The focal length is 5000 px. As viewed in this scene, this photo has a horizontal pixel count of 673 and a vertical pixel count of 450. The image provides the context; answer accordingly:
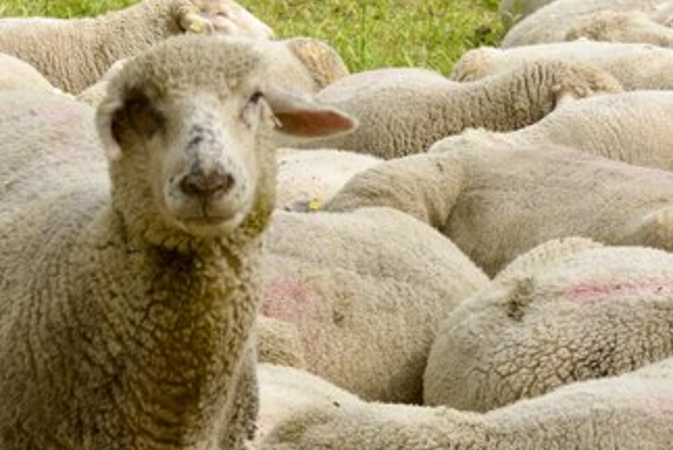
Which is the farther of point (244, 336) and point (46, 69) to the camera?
point (46, 69)

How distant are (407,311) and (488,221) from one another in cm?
175

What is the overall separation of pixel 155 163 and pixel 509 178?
6.40m

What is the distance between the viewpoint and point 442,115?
18.3m

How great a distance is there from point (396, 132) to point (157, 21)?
3867 millimetres

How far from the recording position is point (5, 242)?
10477 mm

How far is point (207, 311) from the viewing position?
984cm

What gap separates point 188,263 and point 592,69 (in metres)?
8.51

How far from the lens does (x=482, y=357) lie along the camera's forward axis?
12.7 metres

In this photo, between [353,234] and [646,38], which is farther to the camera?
[646,38]

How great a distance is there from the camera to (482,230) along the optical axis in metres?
15.8

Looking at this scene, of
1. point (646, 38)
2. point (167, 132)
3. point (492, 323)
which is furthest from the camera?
point (646, 38)

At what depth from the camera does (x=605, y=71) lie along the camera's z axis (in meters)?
18.7

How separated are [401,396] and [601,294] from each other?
4.29ft

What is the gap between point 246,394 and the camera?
10405 mm

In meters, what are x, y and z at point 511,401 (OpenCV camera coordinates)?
(0.43, 0.44, 12.40)

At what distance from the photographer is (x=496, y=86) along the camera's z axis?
18.4 m

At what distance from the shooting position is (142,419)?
986cm

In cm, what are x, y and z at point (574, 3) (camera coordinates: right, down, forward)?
(109, -102, 2295)

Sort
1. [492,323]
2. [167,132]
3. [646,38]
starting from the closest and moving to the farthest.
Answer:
[167,132], [492,323], [646,38]

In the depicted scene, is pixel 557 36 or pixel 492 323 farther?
pixel 557 36

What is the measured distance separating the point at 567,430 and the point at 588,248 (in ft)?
10.5

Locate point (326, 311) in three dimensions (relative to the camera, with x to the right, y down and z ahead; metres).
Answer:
(-0.03, 0.24, 14.06)
